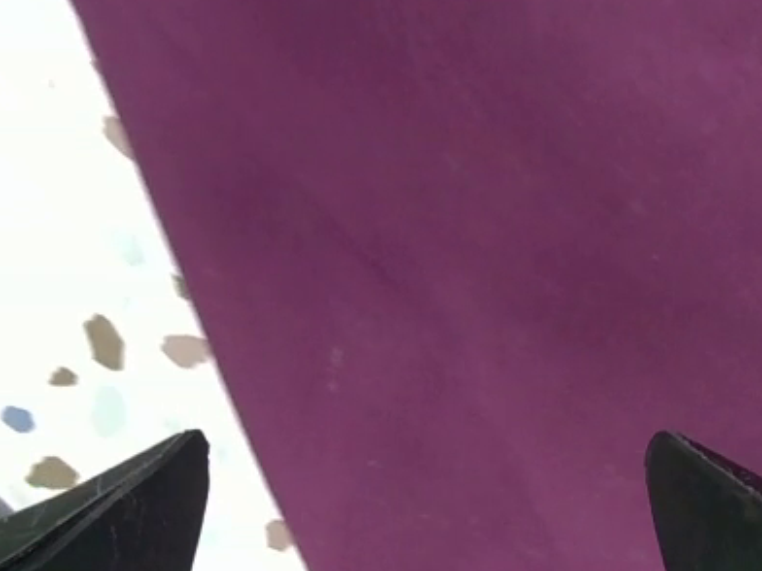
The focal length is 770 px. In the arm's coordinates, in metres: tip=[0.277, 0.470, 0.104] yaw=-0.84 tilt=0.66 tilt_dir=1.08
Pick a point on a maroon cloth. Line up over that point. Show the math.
Maroon cloth: at (537, 169)
Where the gripper would land: (506, 342)
Error right in the image ≈ 0.009 m
Error up in the image ≈ 0.051 m
Image right, in the arm's axes = (cos(yaw), sin(yaw)) = (cos(-0.84), sin(-0.84)) = (0.667, -0.745)
Image up, in the arm's axes = (-sin(yaw), cos(yaw)) = (0.745, 0.667)
Move = error right × image right + error up × image up = 0.009 × (0.667, -0.745) + 0.051 × (0.745, 0.667) = (0.044, 0.027) m
Goal = tip + move = (0.277, 0.470) + (0.044, 0.027) = (0.321, 0.497) m
Length of the move = √(0.044² + 0.027²) = 0.052 m
Lined up before moving (within 0.02 m)? 0.052 ≥ 0.02, so no
